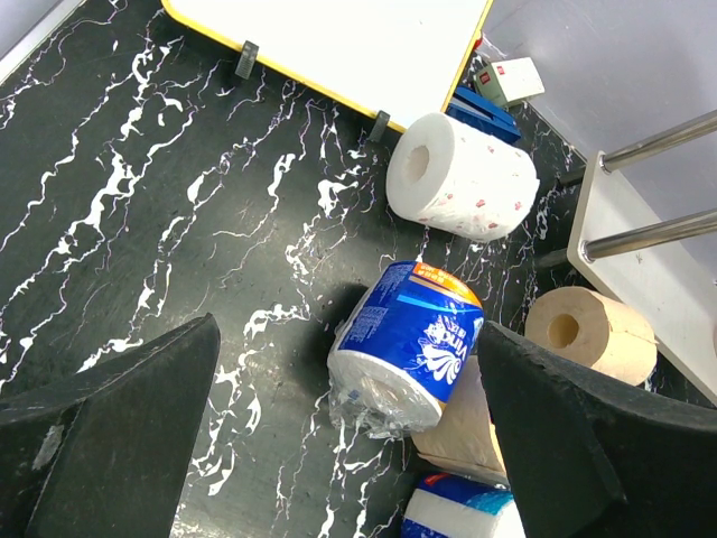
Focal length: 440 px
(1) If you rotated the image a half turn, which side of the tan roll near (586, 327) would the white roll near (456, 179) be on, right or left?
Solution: right
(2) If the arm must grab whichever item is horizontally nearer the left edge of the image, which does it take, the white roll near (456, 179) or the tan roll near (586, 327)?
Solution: the white roll
